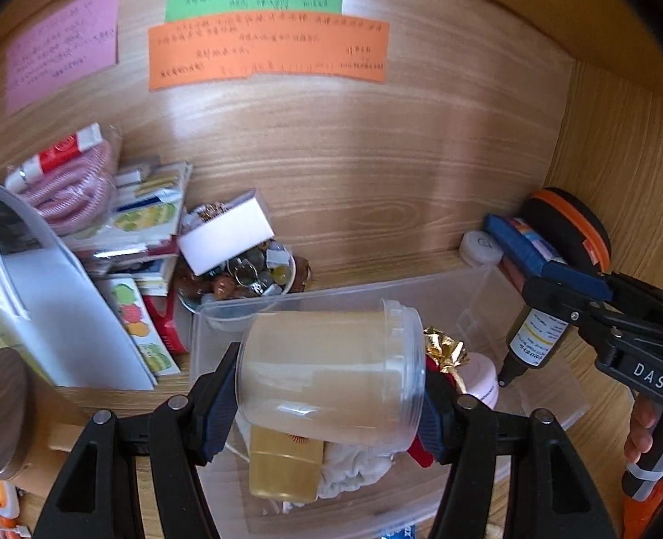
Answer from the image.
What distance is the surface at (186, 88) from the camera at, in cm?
17.3 centimeters or so.

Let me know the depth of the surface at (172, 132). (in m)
I'd estimate 0.193 meters.

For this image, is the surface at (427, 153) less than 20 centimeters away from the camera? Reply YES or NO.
NO

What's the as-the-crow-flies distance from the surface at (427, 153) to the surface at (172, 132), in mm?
Approximately 256 millimeters.

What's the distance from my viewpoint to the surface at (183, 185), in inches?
It's 6.9 inches away.

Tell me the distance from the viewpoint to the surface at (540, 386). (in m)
Close to 0.213 meters.

